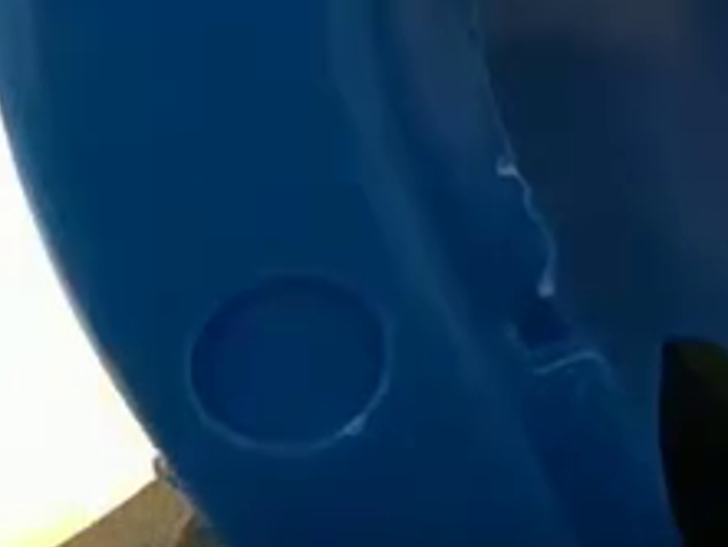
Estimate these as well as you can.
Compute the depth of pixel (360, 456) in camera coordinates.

Pixel (360, 456) sits 2.6 in from the camera.

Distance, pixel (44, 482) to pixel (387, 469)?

The 3D distance between pixel (44, 482) and pixel (387, 469) comes to 21.7 in.

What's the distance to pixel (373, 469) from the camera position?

The camera sees pixel (373, 469) at a depth of 2.6 in.

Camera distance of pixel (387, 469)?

The distance between the lens and pixel (387, 469) is 2.6 in.

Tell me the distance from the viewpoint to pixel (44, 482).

The camera is separated from pixel (44, 482) by 22.9 in.

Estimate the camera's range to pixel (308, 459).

The distance from the camera to pixel (308, 459) comes out to 2.6 in.

